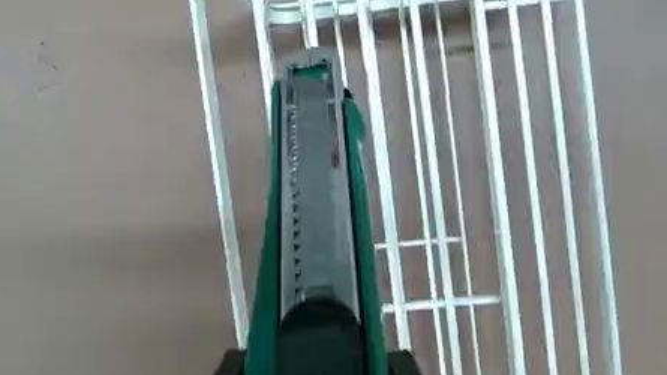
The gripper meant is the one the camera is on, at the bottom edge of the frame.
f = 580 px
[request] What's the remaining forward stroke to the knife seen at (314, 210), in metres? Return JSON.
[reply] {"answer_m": 0.008}
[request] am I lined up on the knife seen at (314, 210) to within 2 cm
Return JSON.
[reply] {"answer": false}
